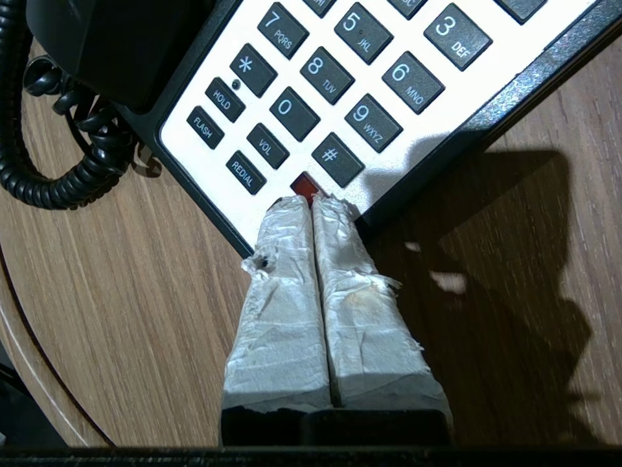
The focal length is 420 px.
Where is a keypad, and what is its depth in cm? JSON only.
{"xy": [324, 73], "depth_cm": 12.9}
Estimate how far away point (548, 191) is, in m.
0.140
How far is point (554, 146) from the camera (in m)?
0.137
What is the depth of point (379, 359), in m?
0.076
